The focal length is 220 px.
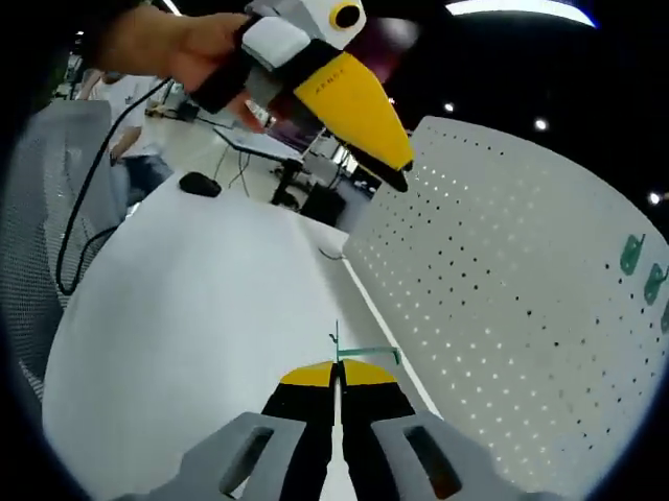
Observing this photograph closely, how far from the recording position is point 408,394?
24.0 cm

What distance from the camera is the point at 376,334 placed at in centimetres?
32.4

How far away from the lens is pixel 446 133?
0.318m

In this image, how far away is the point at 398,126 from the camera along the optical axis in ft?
0.214

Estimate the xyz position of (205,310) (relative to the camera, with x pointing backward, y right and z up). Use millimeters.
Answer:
(-196, -138, -54)

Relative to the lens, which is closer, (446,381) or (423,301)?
(446,381)

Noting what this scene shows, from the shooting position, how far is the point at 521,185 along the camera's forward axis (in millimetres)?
199

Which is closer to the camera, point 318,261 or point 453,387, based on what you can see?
point 453,387

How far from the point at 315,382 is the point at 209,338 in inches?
5.78

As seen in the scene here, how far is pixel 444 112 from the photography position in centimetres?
309.8

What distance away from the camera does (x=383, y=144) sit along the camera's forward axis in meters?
0.071

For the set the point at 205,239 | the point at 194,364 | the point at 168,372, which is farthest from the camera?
the point at 205,239

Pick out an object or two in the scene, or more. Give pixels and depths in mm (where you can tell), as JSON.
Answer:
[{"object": "thin metal hook assembly", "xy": [361, 351]}, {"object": "mesh chair", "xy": [42, 209]}, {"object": "black mouse", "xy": [199, 187], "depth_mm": 373}, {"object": "white pegboard mounting plate", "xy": [502, 293], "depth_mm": 204}]

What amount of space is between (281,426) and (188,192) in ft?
1.521

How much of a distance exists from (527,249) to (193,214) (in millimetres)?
493

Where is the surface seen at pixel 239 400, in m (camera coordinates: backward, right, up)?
(-0.142, -0.081, -0.118)

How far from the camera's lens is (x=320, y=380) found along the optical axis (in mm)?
84

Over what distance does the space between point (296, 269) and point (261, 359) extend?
0.189 m
